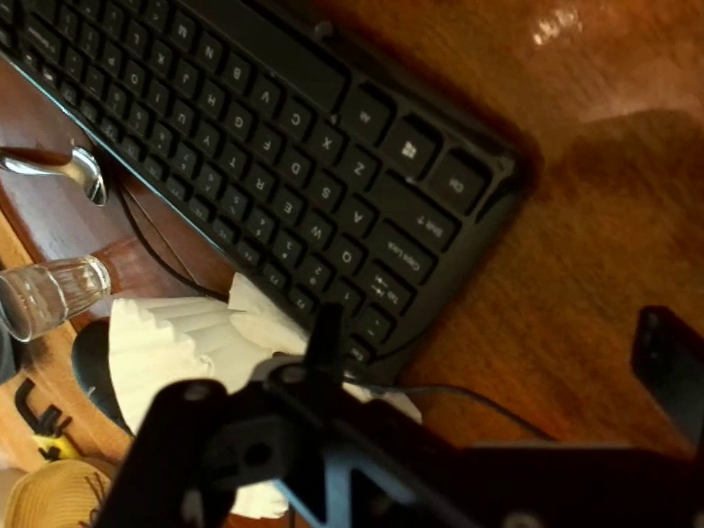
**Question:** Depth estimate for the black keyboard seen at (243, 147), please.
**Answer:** The depth is 10.2 inches.

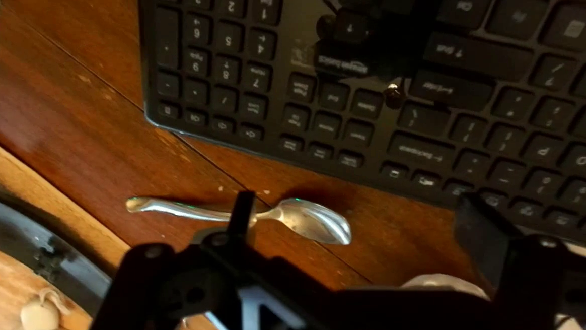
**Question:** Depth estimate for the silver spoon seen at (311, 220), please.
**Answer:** The depth is 10.7 inches.

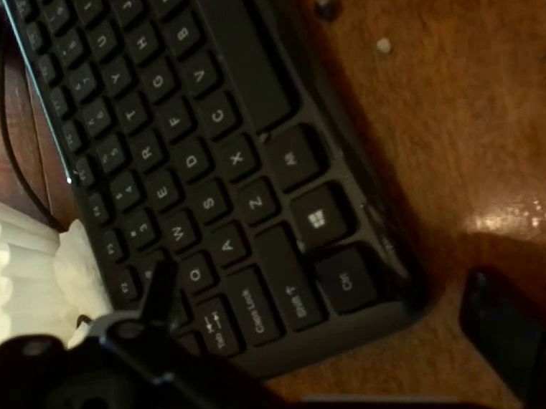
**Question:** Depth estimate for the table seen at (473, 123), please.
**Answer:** The depth is 7.0 inches.

